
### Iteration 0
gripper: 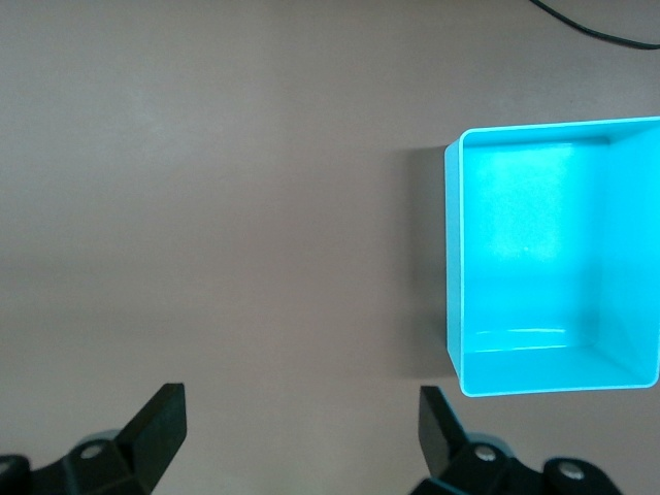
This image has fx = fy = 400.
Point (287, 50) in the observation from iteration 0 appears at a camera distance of forty-nine centimetres.
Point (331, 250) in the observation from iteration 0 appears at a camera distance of fifty-three centimetres.

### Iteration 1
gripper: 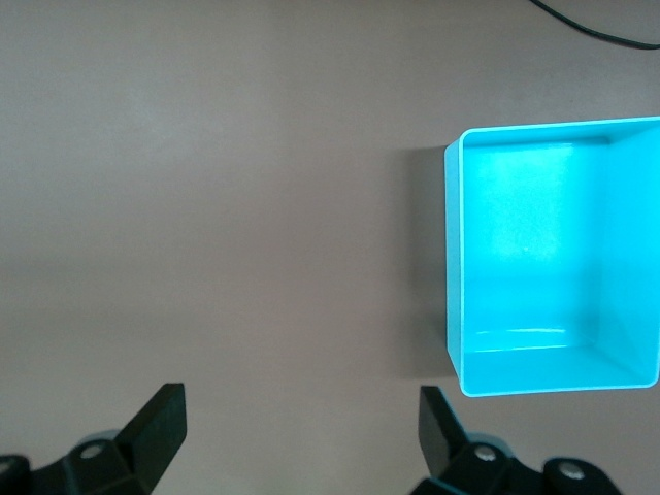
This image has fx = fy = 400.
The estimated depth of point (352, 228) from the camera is fifty-three centimetres.

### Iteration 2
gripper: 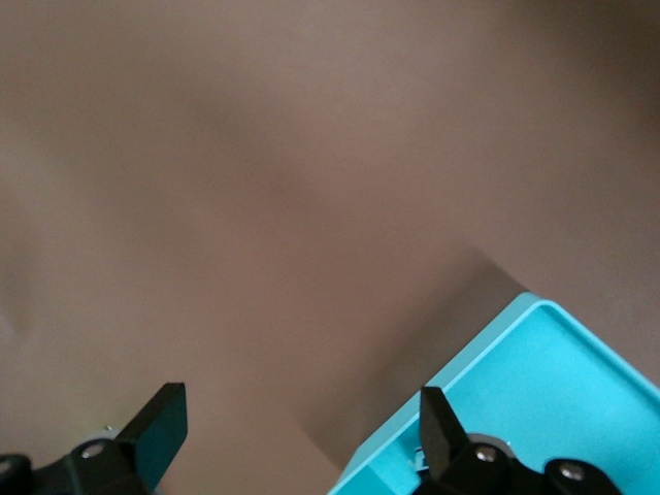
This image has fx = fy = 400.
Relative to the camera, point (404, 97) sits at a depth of forty-two centimetres.
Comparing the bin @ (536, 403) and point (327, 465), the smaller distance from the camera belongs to the bin @ (536, 403).

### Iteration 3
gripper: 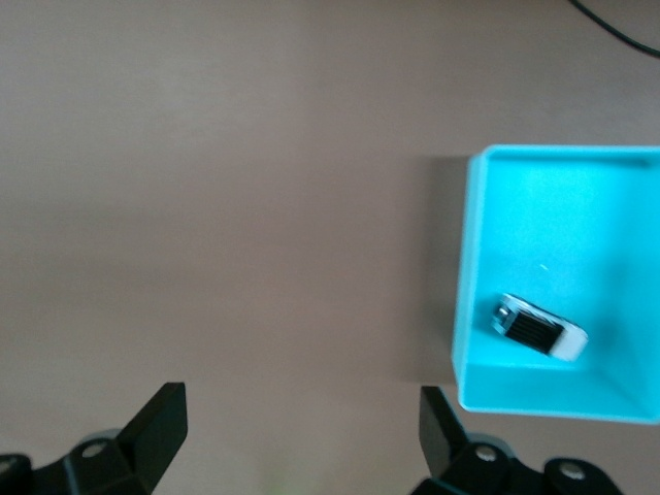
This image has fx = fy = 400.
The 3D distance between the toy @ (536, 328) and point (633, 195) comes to twenty centimetres.

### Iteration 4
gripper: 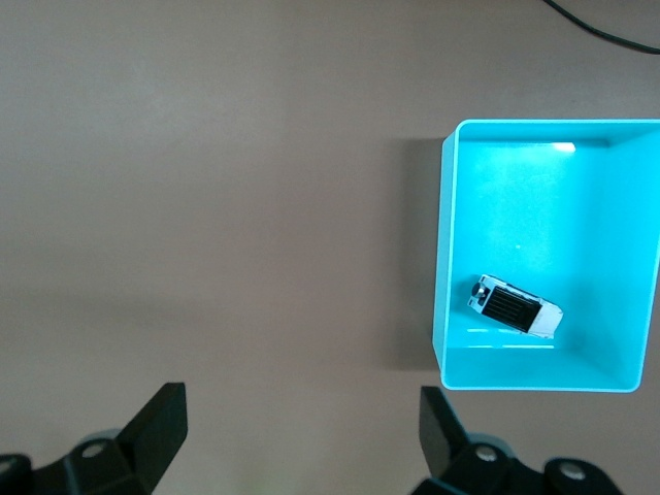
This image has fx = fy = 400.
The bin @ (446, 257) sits forty-six centimetres from the camera.
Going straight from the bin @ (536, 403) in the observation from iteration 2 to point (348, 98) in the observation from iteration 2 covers thirty-nine centimetres.
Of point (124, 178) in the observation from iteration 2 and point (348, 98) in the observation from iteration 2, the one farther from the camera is point (124, 178) in the observation from iteration 2.
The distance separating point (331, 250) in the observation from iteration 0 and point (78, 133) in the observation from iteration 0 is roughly thirty-six centimetres.
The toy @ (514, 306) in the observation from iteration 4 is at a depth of fifty centimetres.
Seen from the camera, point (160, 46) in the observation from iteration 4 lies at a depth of fifty centimetres.
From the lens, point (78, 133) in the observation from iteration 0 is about fifty-one centimetres away.
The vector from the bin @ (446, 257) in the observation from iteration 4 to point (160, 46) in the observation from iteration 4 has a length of forty-four centimetres.
